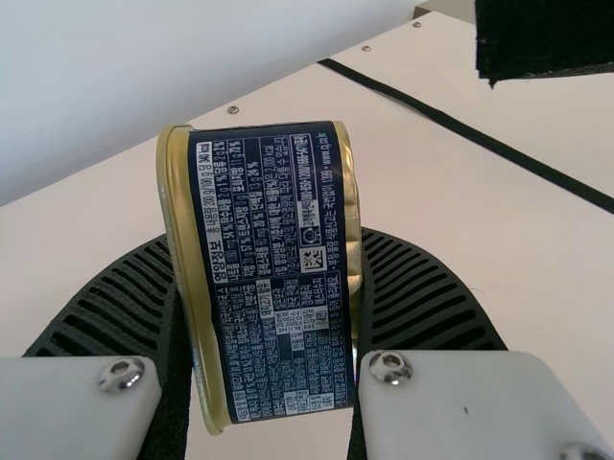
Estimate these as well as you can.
Query: How much distance separates the camera from the surface at column 351, row 25? [millimeters] Tell me briefly.
Result: 621 millimeters.
Query: Checking: how far is the surface at column 194, row 136 from my camera right now? [millimeters] Tell me briefly.
Result: About 91 millimeters.
Query: Which lies at the greater depth: the surface at column 230, row 117 or the surface at column 109, row 361? Tell me briefly.
Result: The surface at column 230, row 117 is further.
Query: Which of the surface at column 315, row 305 and the surface at column 31, row 330 is the camera farther from? Tell me briefly.
Result: The surface at column 31, row 330 is further away.
